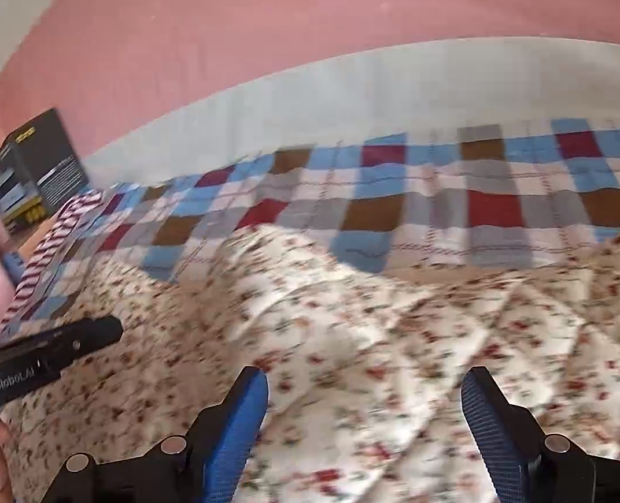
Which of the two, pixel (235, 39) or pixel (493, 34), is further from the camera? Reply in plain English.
Of the pair pixel (235, 39) and pixel (493, 34), the one farther out is pixel (235, 39).
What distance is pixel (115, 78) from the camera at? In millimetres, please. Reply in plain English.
Pixel (115, 78) appears at a camera distance of 655 millimeters.
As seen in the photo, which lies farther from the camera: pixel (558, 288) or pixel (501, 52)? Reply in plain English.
Between pixel (558, 288) and pixel (501, 52), the object deeper in the scene is pixel (501, 52).
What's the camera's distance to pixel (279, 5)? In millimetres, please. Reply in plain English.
Measured from the camera, pixel (279, 5) is 487 millimeters away.
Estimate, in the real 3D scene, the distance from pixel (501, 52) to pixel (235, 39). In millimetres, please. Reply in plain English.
Taking depth into account, pixel (501, 52) and pixel (235, 39) are 442 millimeters apart.
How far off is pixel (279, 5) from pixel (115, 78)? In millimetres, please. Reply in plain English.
The real-world distance between pixel (115, 78) and pixel (279, 5) is approximately 423 millimeters.
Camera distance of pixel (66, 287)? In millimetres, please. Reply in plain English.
Pixel (66, 287) lies at roughly 550 millimeters from the camera.
